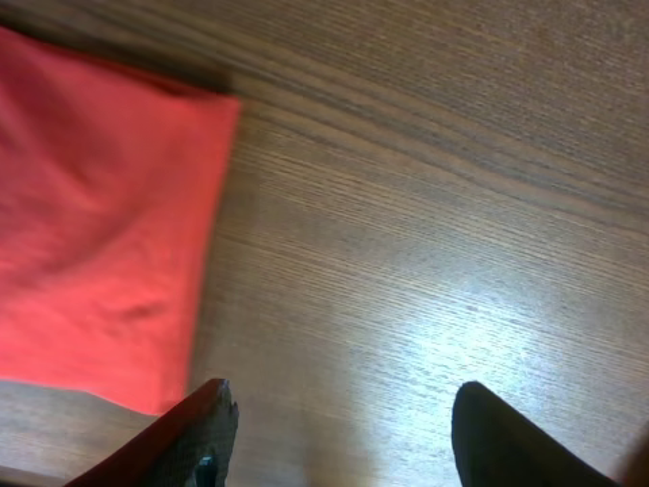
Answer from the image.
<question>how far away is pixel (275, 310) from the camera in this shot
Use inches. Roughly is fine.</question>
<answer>Around 11 in.</answer>
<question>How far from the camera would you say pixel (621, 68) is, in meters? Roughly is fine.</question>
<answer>0.21 m from the camera.</answer>
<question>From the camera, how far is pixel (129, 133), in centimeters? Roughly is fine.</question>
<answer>It's 23 cm away.</answer>
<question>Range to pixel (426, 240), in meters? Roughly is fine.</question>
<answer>0.25 m.</answer>
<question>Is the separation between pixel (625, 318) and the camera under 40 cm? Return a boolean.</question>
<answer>True</answer>
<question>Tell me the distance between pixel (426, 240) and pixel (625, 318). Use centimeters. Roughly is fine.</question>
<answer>About 14 cm, straight-line.</answer>
